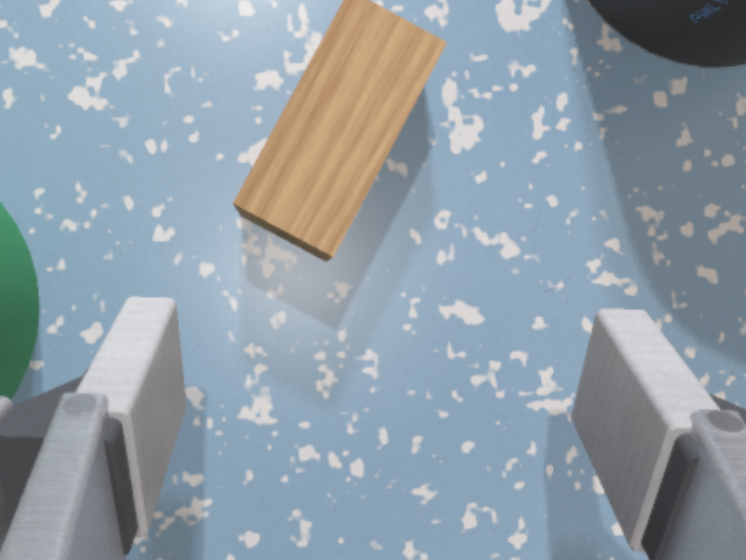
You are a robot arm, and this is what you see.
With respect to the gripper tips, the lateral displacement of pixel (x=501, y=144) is 3 cm right.
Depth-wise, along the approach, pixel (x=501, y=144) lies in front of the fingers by 5 cm.
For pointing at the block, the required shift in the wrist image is up.
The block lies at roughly 13 cm from the camera.
